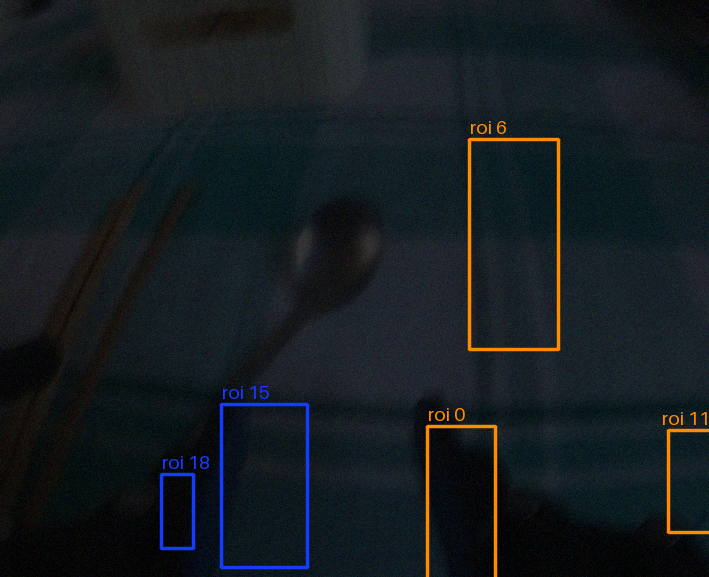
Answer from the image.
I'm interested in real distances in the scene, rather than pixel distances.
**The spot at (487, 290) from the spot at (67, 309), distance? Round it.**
My estimate is 17 cm.

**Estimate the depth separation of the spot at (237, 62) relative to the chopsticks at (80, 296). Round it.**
7 cm behind.

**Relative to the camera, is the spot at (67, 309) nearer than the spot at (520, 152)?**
yes

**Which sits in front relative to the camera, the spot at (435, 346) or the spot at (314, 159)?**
Looks like the spot at (435, 346).

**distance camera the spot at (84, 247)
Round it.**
It's roughly 21 cm from the lens.

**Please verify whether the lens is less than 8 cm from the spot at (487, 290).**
no

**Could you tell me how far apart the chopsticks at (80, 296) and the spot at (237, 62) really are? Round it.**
It's about 16 cm.

